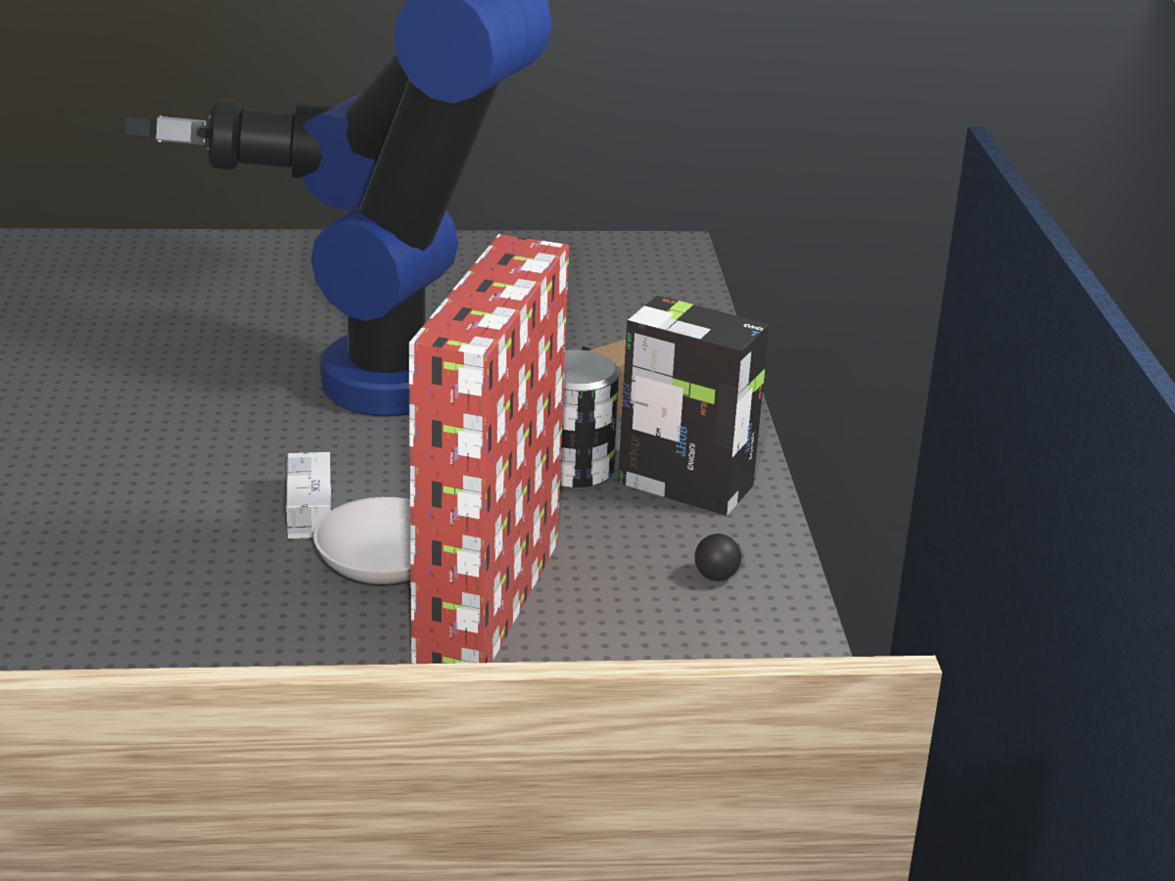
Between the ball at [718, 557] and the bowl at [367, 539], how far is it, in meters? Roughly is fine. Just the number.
0.3
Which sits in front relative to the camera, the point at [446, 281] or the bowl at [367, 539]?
bowl at [367, 539]
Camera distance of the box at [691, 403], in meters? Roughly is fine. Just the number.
1.7
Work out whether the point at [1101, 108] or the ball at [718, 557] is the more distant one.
point at [1101, 108]
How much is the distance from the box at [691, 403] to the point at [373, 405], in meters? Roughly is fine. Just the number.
0.3
